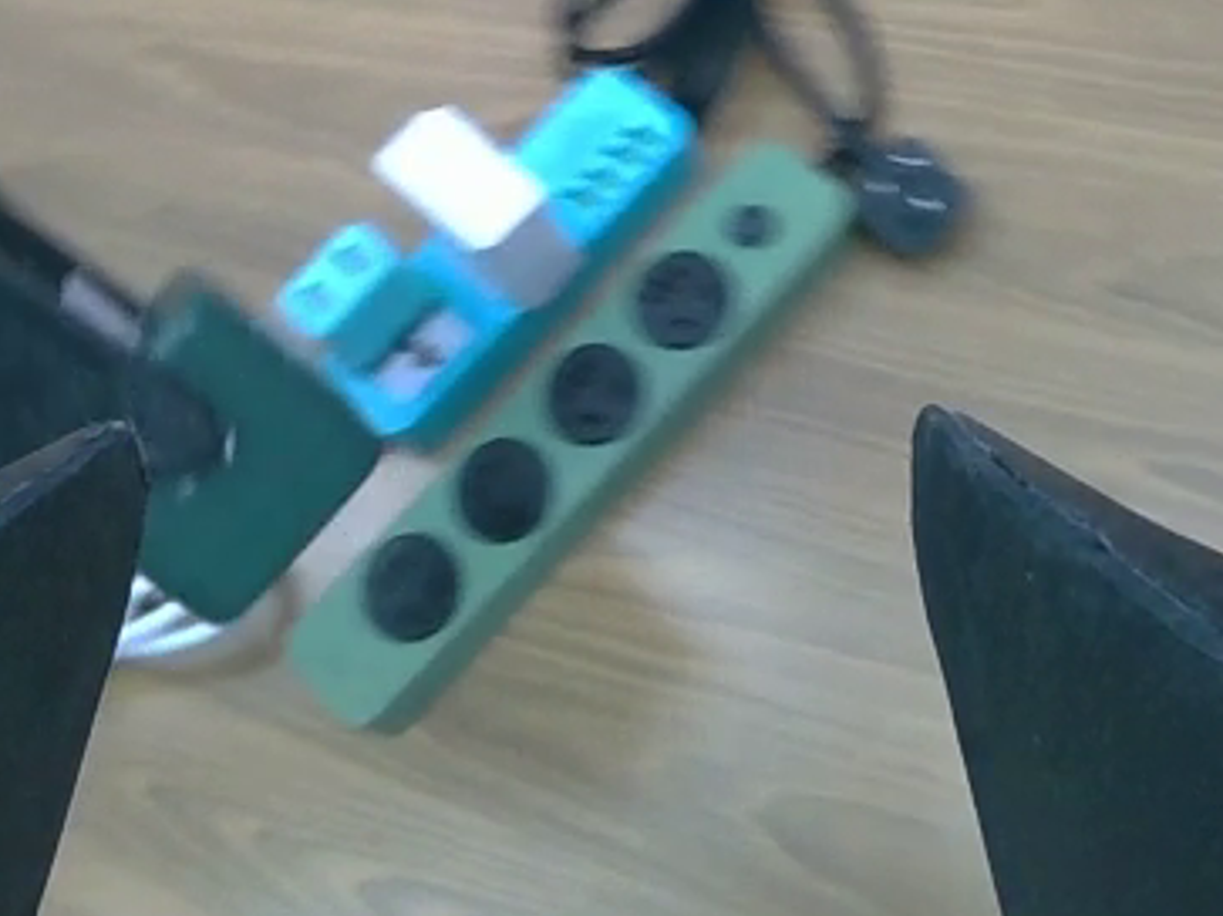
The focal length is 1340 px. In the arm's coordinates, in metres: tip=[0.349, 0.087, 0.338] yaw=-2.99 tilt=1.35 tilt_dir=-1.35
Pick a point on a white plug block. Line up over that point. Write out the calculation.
White plug block: at (469, 190)
Spot straight below the gripper: (829, 768)
Error right in the picture ≈ -0.090 m
Error up in the picture ≈ 0.171 m
Picture right, in the arm's axes = (cos(yaw), sin(yaw)) = (cos(-2.99), sin(-2.99)) = (-0.989, -0.151)
Picture up, in the arm's axes = (-sin(yaw), cos(yaw)) = (0.151, -0.989)
Move = error right × picture right + error up × picture up = -0.090 × (-0.989, -0.151) + 0.171 × (0.151, -0.989) = (0.115, -0.156) m
New position = tip + move = (0.349, 0.087) + (0.115, -0.156) = (0.464, -0.069) m
Distance to move = √(0.115² + (-0.156)²) = 0.194 m
Lined up already (within 0.02 m)? 0.194 ≥ 0.02, so no
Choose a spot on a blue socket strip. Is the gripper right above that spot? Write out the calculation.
Blue socket strip: at (416, 335)
Spot straight below the gripper: (829, 768)
Error right in the picture ≈ -0.130 m
Error up in the picture ≈ 0.149 m
Picture right, in the arm's axes = (cos(yaw), sin(yaw)) = (cos(-2.99), sin(-2.99)) = (-0.989, -0.151)
Picture up, in the arm's axes = (-sin(yaw), cos(yaw)) = (0.151, -0.989)
Move = error right × picture right + error up × picture up = -0.130 × (-0.989, -0.151) + 0.149 × (0.151, -0.989) = (0.151, -0.128) m
New position = tip + move = (0.349, 0.087) + (0.151, -0.128) = (0.500, -0.041) m
Distance to move = √(0.151² + (-0.128)²) = 0.198 m
Lined up (within 0.02 m)? 0.198 ≥ 0.02, so no
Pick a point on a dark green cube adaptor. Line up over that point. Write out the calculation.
Dark green cube adaptor: at (230, 520)
Spot straight below the gripper: (829, 768)
Error right in the picture ≈ -0.104 m
Error up in the picture ≈ 0.033 m
Picture right, in the arm's axes = (cos(yaw), sin(yaw)) = (cos(-2.99), sin(-2.99)) = (-0.989, -0.151)
Picture up, in the arm's axes = (-sin(yaw), cos(yaw)) = (0.151, -0.989)
Move = error right × picture right + error up × picture up = -0.104 × (-0.989, -0.151) + 0.033 × (0.151, -0.989) = (0.108, -0.017) m
New position = tip + move = (0.349, 0.087) + (0.108, -0.017) = (0.457, 0.070) m
Distance to move = √(0.108² + (-0.017)²) = 0.109 m
Lined up already (within 0.02 m)? 0.109 ≥ 0.02, so no
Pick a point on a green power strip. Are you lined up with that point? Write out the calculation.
Green power strip: at (598, 409)
Spot straight below the gripper: (829, 768)
Error right in the picture ≈ -0.064 m
Error up in the picture ≈ 0.114 m
Picture right, in the arm's axes = (cos(yaw), sin(yaw)) = (cos(-2.99), sin(-2.99)) = (-0.989, -0.151)
Picture up, in the arm's axes = (-sin(yaw), cos(yaw)) = (0.151, -0.989)
Move = error right × picture right + error up × picture up = -0.064 × (-0.989, -0.151) + 0.114 × (0.151, -0.989) = (0.081, -0.103) m
New position = tip + move = (0.349, 0.087) + (0.081, -0.103) = (0.430, -0.016) m
Distance to move = √(0.081² + (-0.103)²) = 0.131 m
Lined up (within 0.02 m)? 0.131 ≥ 0.02, so no
